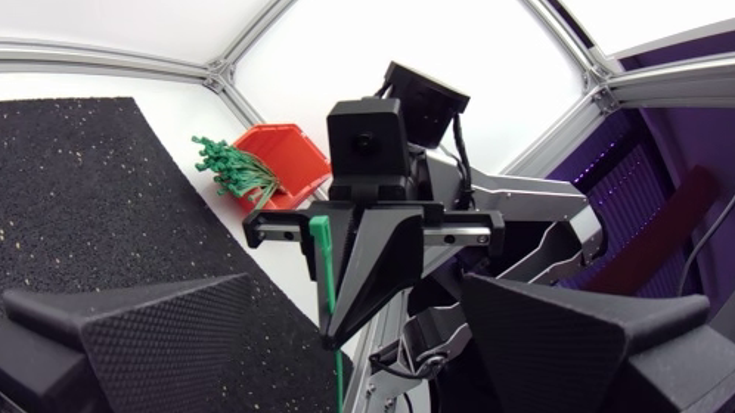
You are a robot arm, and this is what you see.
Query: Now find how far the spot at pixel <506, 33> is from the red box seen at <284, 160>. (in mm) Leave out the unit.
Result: 618
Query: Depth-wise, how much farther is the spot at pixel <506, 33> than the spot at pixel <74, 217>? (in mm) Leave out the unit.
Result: 435
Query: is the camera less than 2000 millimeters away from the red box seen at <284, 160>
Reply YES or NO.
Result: YES
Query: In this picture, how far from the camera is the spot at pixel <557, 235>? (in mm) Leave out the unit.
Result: 442
